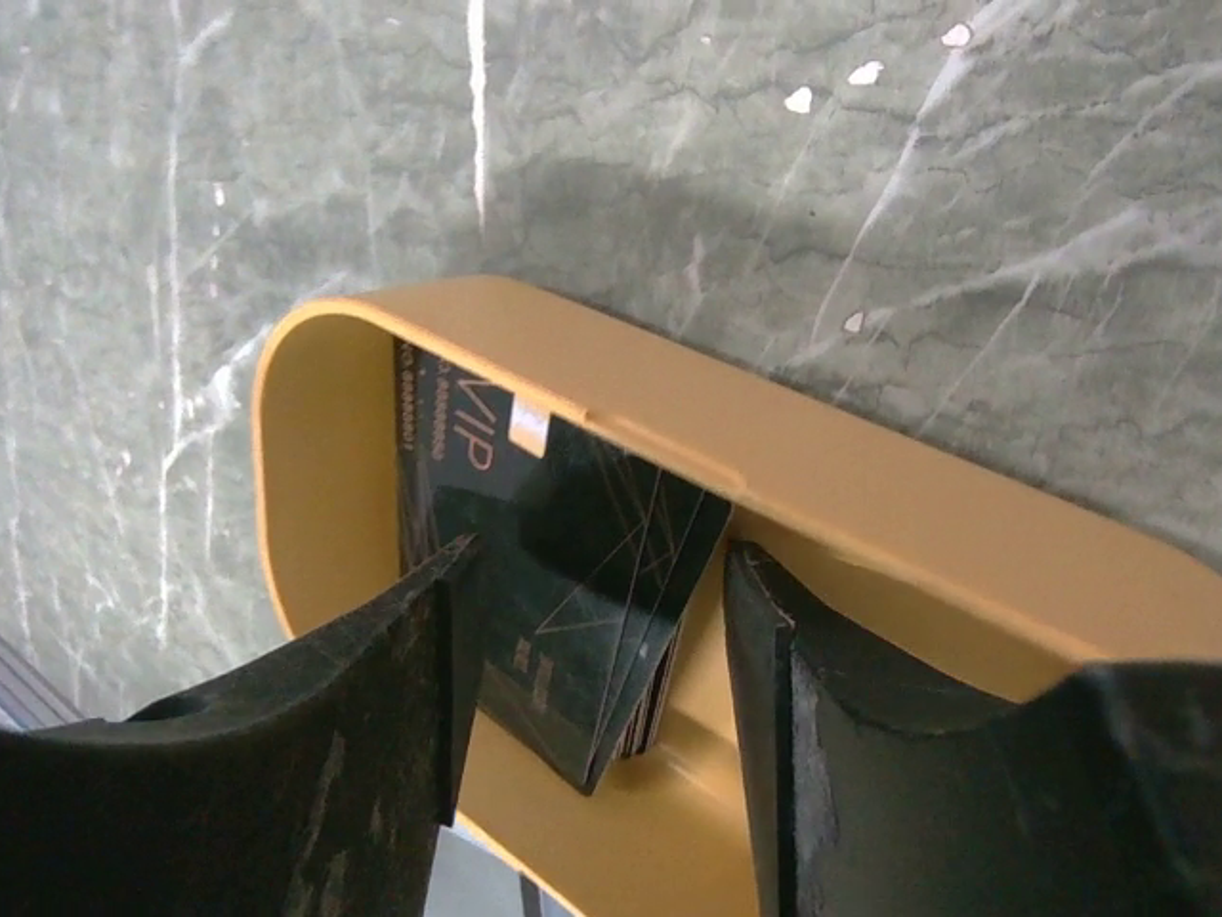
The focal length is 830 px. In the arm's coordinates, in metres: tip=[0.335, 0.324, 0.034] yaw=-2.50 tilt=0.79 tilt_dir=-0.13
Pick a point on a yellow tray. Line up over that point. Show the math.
Yellow tray: pixel (991, 577)
Where the gripper would land: (608, 557)
Error right in the image ≈ 0.066 m
Error up in the image ≈ 0.022 m, ignoring height (the point only appears below the landing spot because of the viewpoint)
Image right, in the arm's axes = (cos(yaw), sin(yaw)) = (cos(-2.50), sin(-2.50)) = (-0.801, -0.598)
Image up, in the arm's axes = (-sin(yaw), cos(yaw)) = (0.598, -0.801)
Move = error right × image right + error up × image up = 0.066 × (-0.801, -0.598) + 0.022 × (0.598, -0.801) = (-0.040, -0.057) m
Target = tip + move = (0.335, 0.324) + (-0.040, -0.057) = (0.295, 0.267) m
Length of the move = √((-0.040)² + (-0.057)²) = 0.070 m
Already lined up (within 0.02 m)? 0.070 ≥ 0.02, so no
